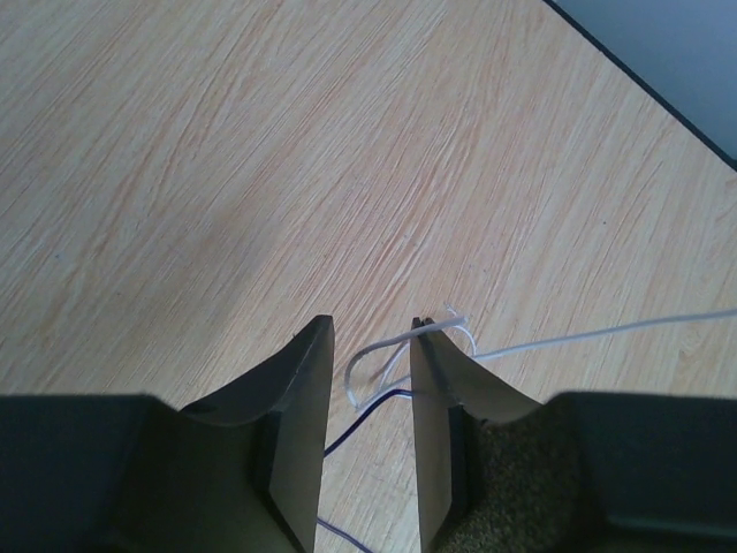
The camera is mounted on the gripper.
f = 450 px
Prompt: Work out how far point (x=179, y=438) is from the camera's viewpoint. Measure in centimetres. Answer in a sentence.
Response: In this image, the depth of point (x=179, y=438) is roughly 4.1 cm.

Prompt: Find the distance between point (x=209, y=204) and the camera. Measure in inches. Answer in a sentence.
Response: The z-distance from the camera to point (x=209, y=204) is 8.3 in.

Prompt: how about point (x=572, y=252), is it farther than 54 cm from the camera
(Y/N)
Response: N

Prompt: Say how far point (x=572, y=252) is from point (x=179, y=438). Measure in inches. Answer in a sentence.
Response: distance from point (x=572, y=252) to point (x=179, y=438) is roughly 11.1 in

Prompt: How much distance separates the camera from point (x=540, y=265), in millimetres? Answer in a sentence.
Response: The camera sees point (x=540, y=265) at a depth of 271 mm.

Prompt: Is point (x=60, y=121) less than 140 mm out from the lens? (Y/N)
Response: N

